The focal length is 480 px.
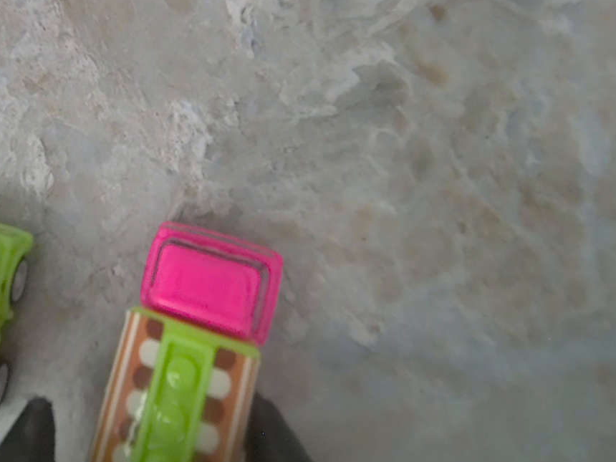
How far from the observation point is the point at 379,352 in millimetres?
131

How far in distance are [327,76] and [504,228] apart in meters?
0.056

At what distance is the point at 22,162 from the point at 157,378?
66mm

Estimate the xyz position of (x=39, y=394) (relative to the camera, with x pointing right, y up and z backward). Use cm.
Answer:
(-6.2, -3.7, -10.7)

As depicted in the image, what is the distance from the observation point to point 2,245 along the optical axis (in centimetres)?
9.2

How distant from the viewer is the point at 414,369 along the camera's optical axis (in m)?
0.133

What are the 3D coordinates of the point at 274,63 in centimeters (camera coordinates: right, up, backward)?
(-0.9, 4.3, -13.1)

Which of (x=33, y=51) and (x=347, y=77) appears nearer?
(x=33, y=51)

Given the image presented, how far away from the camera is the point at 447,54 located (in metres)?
0.144

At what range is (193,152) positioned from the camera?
12.2cm

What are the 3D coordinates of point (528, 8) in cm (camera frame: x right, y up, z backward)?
(5.8, 5.9, -15.2)

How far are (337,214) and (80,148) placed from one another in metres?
0.068

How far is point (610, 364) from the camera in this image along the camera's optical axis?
14.6 cm

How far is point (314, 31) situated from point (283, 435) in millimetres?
95

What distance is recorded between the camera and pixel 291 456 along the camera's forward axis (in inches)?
3.30

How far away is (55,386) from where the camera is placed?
4.24 inches

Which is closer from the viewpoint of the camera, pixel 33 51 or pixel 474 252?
pixel 33 51

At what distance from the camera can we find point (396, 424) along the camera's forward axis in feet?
0.427

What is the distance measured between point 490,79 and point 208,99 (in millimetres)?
76

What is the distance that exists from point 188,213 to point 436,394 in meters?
0.070
